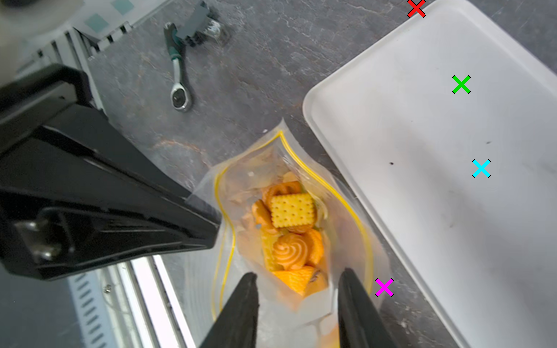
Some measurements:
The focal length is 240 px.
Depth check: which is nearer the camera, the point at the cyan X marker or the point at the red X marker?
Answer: The point at the cyan X marker sits closer.
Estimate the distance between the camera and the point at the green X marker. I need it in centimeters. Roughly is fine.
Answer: Its depth is about 29 cm.
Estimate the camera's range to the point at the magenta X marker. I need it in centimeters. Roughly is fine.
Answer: Close to 28 cm.
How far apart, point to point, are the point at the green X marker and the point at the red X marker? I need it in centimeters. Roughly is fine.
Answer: They're about 13 cm apart.
